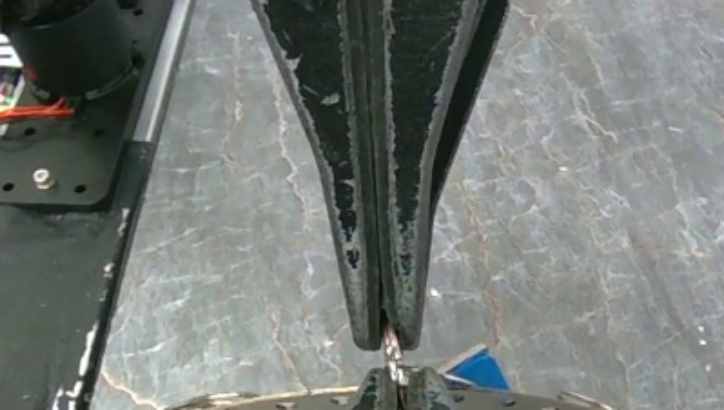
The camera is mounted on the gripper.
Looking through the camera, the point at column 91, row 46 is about 0.45 m away.
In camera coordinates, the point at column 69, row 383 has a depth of 0.37 m.
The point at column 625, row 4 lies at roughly 0.51 m from the camera.
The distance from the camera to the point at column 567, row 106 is 0.46 m.
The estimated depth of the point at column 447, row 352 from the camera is 0.37 m.
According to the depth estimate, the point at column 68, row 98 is 0.47 m from the camera.
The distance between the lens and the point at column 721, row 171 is 0.42 m.
